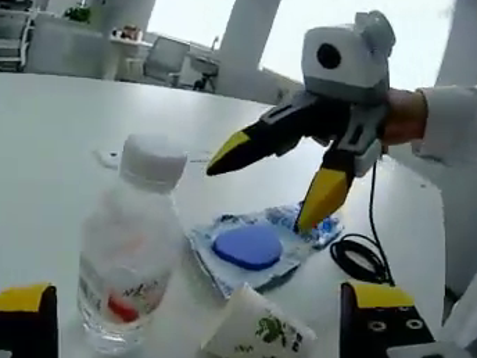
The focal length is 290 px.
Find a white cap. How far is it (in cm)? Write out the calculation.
Position in the image: (154, 161)
Endpoints: (122, 150), (182, 170)
Apparent size = √((182 − 122)² + (170 − 150)²) = 63 px
Actual size ≈ 3.1 cm
Distance from the camera = focal length × actual size / apparent size = 290 × 3.1 / 63 = 14.3 cm
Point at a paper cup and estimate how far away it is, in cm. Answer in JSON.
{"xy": [255, 336], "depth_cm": 19.4}
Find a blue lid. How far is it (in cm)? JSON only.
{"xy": [250, 246], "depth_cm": 36.9}
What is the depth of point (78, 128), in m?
0.565
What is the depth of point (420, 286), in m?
0.393
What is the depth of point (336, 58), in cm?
21.5
